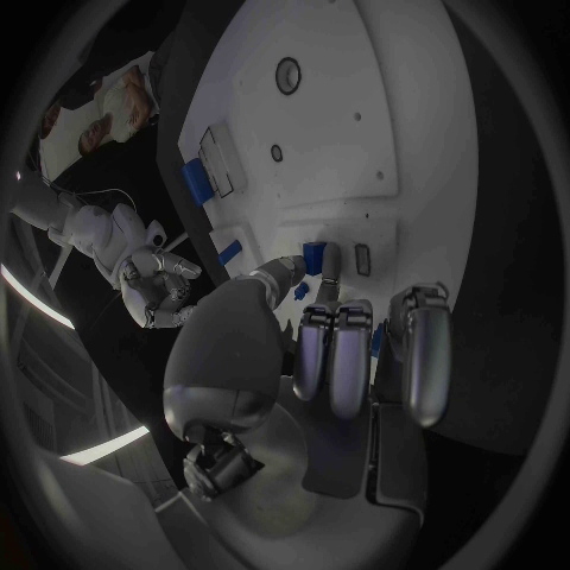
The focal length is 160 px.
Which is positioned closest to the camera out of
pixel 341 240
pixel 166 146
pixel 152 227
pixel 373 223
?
pixel 373 223

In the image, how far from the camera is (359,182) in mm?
90

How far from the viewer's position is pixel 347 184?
96 mm

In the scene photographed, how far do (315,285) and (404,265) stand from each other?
105 millimetres

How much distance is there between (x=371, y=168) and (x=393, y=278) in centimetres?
6.6

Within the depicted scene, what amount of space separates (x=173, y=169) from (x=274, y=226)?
1.212 ft

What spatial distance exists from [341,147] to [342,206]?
0.124ft

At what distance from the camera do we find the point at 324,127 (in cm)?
8.4

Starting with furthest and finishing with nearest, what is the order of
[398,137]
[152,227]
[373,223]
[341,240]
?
[152,227] → [341,240] → [373,223] → [398,137]

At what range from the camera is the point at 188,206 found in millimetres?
373

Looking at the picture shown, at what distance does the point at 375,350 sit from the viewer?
0.443ft

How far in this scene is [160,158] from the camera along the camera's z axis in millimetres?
353

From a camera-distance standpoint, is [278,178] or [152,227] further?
[152,227]

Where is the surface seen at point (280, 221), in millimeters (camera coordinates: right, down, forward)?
(-8, -57, 171)

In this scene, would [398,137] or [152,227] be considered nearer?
[398,137]

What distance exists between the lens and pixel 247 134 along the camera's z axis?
132 millimetres

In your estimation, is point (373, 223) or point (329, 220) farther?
point (329, 220)

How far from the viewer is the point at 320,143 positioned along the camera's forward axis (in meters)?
0.092

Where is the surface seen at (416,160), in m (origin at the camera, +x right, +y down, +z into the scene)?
(0.074, -0.058, 0.065)

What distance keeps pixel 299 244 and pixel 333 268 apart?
0.155 ft

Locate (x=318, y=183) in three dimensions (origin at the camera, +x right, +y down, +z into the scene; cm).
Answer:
(2.3, -6.1, 11.0)

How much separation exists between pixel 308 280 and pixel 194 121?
10.01 inches

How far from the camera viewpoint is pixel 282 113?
0.312ft
